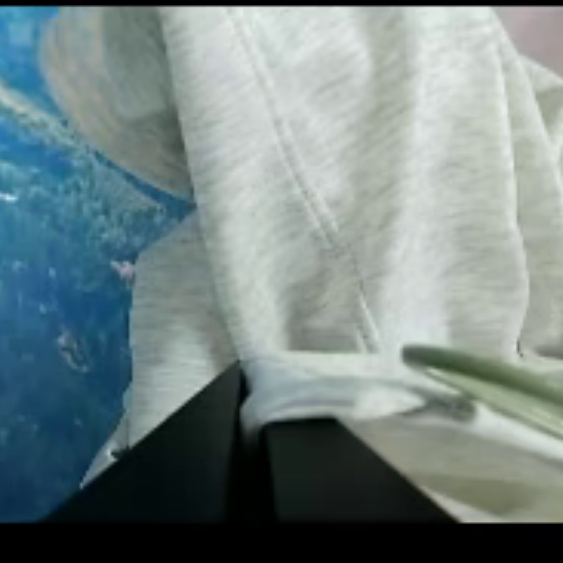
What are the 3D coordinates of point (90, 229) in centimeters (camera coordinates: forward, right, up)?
(27.7, -7.2, 2.0)

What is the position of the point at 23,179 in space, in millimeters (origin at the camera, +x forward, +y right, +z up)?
(253, -90, 36)

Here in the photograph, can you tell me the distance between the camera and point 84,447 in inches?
11.55

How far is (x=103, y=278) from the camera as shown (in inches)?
11.20

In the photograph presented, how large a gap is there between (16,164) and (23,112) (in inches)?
0.72

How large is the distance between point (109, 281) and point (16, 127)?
7.0 centimetres

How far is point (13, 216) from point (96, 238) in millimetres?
36

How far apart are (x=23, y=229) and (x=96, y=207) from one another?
32 mm

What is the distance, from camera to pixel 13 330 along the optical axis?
0.850ft

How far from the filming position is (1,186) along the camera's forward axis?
246 millimetres

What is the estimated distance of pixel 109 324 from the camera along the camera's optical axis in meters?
0.29

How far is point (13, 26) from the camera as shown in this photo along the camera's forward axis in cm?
24.4

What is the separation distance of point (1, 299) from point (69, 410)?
0.06 m

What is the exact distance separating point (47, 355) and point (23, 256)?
3.9cm

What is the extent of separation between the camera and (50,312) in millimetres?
269

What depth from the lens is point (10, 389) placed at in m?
0.26

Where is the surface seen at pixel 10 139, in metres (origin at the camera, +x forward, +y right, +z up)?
(0.247, -0.092, 0.048)

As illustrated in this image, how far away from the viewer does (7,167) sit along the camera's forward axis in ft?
0.81
